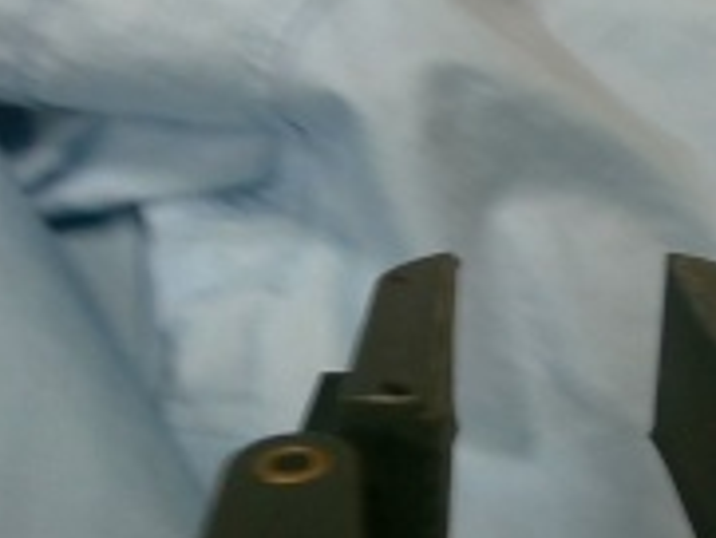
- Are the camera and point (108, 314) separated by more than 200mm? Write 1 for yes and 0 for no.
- 0
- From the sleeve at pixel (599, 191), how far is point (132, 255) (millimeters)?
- approx. 88mm
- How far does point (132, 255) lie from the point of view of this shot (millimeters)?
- approx. 171mm
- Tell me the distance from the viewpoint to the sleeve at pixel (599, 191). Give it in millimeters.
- approx. 146mm
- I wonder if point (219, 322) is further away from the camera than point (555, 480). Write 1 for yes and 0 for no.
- 1
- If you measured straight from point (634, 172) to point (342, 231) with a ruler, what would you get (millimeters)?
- approx. 53mm
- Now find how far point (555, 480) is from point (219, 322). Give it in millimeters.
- approx. 64mm
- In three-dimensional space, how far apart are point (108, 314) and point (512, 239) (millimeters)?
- approx. 78mm
